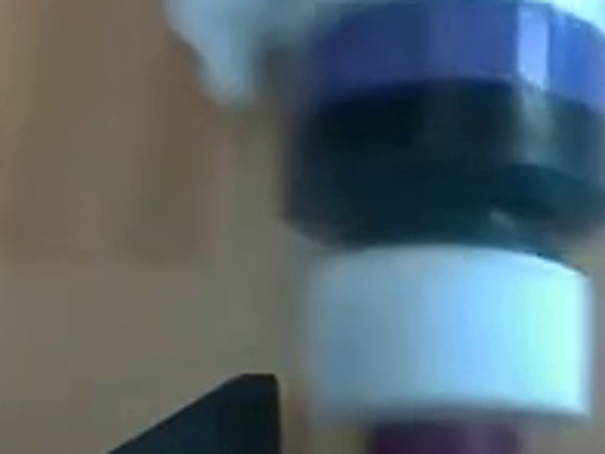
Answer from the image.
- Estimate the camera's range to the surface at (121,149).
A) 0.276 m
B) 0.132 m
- B) 0.132 m
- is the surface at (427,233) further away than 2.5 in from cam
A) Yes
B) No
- A) Yes
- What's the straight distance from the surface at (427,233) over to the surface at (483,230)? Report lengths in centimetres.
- 0.5 cm
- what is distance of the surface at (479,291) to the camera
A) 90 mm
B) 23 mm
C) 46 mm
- A) 90 mm
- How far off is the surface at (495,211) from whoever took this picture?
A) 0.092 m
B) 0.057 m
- A) 0.092 m
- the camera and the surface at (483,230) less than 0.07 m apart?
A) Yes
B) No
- B) No
